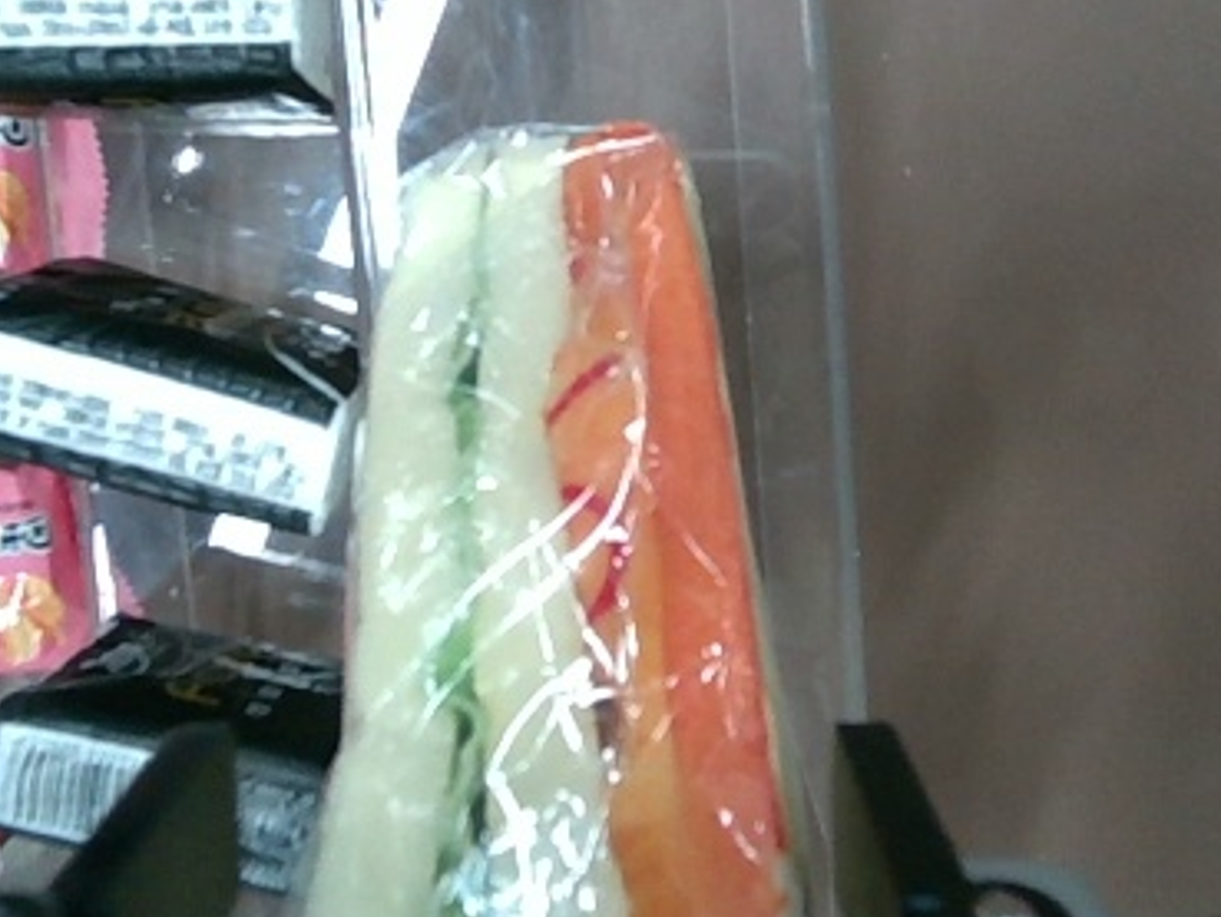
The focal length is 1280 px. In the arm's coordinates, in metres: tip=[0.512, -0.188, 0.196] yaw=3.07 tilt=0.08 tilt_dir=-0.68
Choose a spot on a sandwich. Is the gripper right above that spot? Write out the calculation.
Sandwich: pixel (547, 620)
Where the gripper would land: (543, 758)
Offset right in the image ≈ 0.003 m
Offset up in the image ≈ 0.020 m
Image right, in the arm's axes = (cos(yaw), sin(yaw)) = (cos(3.07), sin(3.07)) = (-0.997, 0.072)
Image up, in the arm's axes = (-sin(yaw), cos(yaw)) = (-0.072, -0.997)
Move = offset right * image right + offset up * image up = 0.003 * (-0.997, 0.072) + 0.020 * (-0.072, -0.997) = (-0.004, -0.020) m
New position = tip + move = (0.512, -0.188) + (-0.004, -0.020) = (0.508, -0.208) m
Length of the move = sqrt((-0.004)^2 + (-0.020)^2) = 0.02040 m
Lined up (within 0.02 m)? 0.02040 >= 0.02, so no
